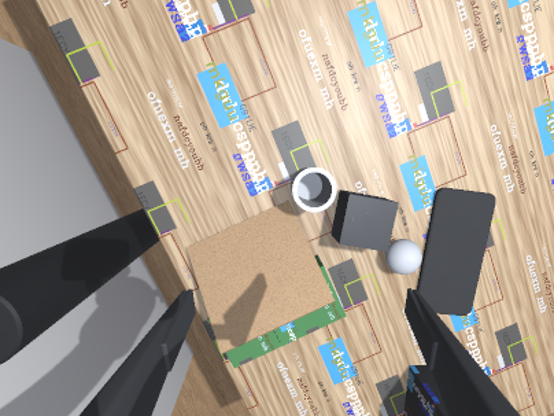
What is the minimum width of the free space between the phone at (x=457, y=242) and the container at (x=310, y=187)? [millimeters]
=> 123
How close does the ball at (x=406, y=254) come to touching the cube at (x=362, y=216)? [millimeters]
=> 12
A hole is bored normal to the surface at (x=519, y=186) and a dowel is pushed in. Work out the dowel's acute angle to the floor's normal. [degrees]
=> 0
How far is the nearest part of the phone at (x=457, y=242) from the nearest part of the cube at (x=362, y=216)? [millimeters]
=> 57
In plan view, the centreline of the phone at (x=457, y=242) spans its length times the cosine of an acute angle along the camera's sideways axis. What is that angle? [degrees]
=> 83
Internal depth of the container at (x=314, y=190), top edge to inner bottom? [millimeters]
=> 52
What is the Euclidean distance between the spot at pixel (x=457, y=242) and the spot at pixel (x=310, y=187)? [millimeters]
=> 179
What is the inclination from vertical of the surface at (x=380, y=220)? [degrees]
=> 90
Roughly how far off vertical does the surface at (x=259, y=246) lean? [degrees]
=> 55
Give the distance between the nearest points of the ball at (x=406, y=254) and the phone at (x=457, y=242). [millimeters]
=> 13
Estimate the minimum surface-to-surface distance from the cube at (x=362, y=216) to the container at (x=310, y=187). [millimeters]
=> 15
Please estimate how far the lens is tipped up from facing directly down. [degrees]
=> 8
